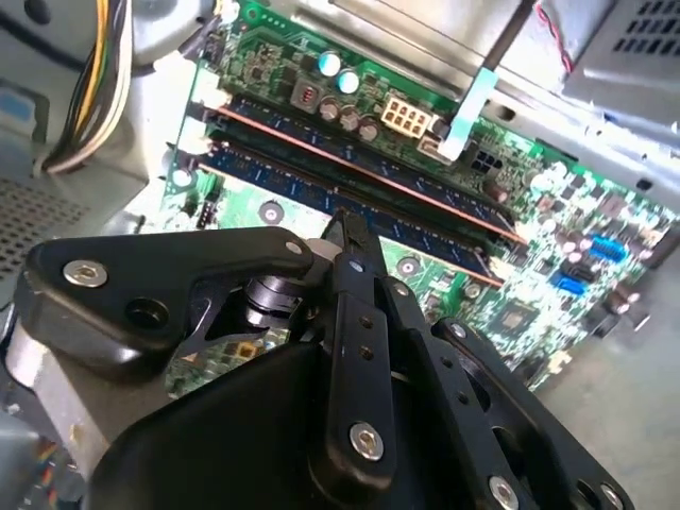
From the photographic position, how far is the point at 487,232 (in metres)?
0.202

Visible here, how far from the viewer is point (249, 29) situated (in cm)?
16.4

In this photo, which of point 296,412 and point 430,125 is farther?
point 430,125

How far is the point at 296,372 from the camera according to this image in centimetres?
7.8

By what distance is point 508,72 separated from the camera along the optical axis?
0.614ft

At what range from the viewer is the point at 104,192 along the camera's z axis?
0.586 feet

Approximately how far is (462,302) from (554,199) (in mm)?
70

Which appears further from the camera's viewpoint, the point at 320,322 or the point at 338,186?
the point at 338,186

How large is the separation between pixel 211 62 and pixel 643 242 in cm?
22.4

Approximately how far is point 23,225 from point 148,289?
10.3 cm

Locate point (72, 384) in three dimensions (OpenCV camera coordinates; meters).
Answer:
(-0.040, 0.019, 0.062)

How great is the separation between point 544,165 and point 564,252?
0.166 ft

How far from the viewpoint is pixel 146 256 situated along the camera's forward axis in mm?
80

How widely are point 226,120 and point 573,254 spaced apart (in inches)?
6.98

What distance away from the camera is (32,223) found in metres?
0.145

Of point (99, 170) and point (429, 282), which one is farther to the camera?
point (429, 282)

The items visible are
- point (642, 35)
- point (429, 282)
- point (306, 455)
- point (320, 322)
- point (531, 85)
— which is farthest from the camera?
point (429, 282)

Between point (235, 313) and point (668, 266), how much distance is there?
22.3 centimetres

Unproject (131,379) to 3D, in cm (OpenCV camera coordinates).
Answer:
(-3.3, 2.0, 6.6)

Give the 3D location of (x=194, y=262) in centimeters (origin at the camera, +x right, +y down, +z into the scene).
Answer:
(-2.9, 0.2, 8.5)

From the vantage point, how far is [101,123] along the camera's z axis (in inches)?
6.80

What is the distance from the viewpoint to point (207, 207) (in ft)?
0.654

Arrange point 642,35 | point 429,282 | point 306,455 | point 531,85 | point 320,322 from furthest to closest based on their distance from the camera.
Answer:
point 429,282
point 531,85
point 642,35
point 320,322
point 306,455
